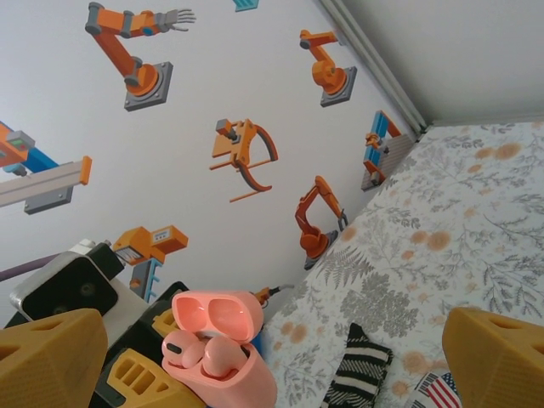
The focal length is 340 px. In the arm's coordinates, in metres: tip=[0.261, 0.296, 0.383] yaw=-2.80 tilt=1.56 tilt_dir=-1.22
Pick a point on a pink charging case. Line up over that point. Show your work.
Pink charging case: at (231, 314)
Spot straight below the gripper: below the image
Gap right in the image ≈ -0.039 m
Gap up in the image ≈ 0.040 m
Image right, in the arm's axes = (cos(yaw), sin(yaw)) = (cos(-2.80), sin(-2.80)) = (-0.942, -0.335)
Image up, in the arm's axes = (-sin(yaw), cos(yaw)) = (0.335, -0.942)
Move = gap right * image right + gap up * image up = -0.039 * (-0.942, -0.335) + 0.040 * (0.335, -0.942) = (0.050, -0.025) m
New position = tip + move = (0.261, 0.296) + (0.050, -0.025) = (0.311, 0.271) m
Length of the move = sqrt(0.050^2 + (-0.025)^2) = 0.056 m
Lined up already (within 0.02 m)? 0.056 >= 0.02, so no
